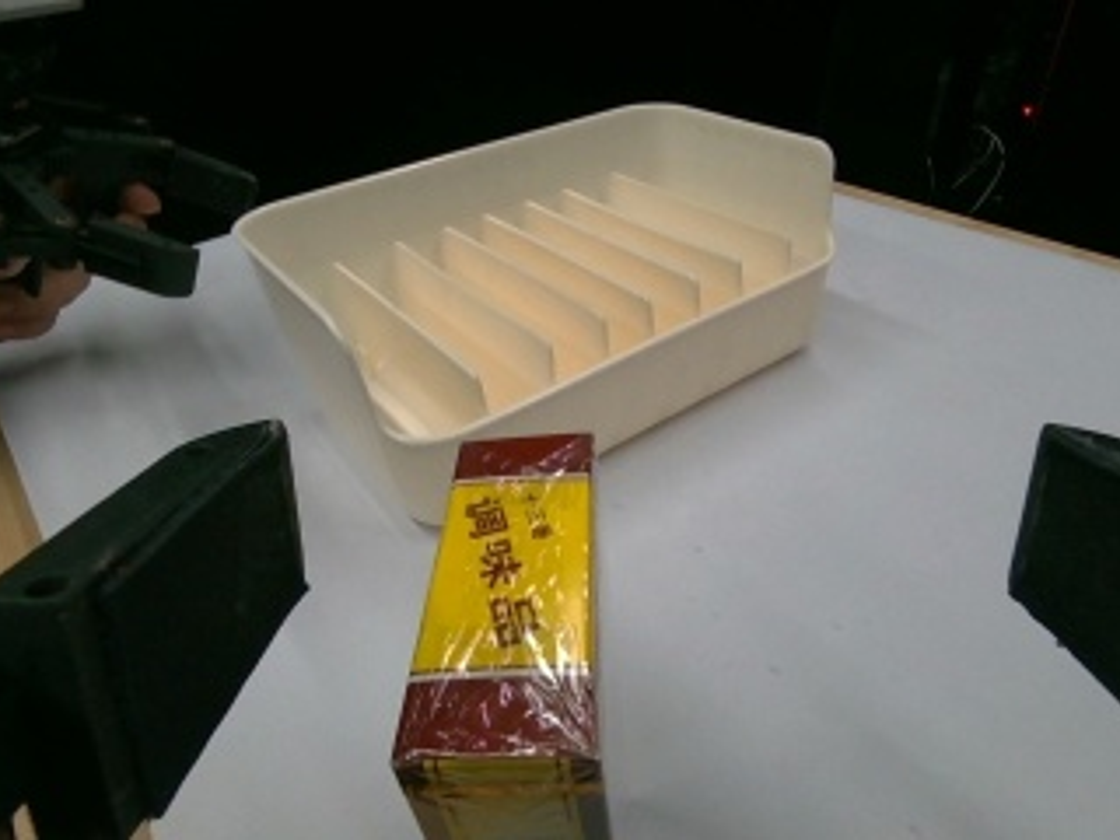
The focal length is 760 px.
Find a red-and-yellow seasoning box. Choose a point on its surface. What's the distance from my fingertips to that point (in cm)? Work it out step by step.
Where the fingertips would meet: at (646, 463), depth ≈ 11.2 cm
Red-and-yellow seasoning box: at (498, 761), depth ≈ 8.3 cm
Ahead = object depth − fingertip depth = 8.3 − 11.2 = -2.9 cm
Right of the fingertips ≈ -1.8 cm
Down from the fingertips ≈ 3.1 cm
Straight-line distance = √(ahead² + right² + down²) = √((-2.9)² + (-1.8)² + 3.1²) = 4.6 cm
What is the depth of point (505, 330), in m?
0.289
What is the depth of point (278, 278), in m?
0.263
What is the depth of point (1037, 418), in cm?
31.9
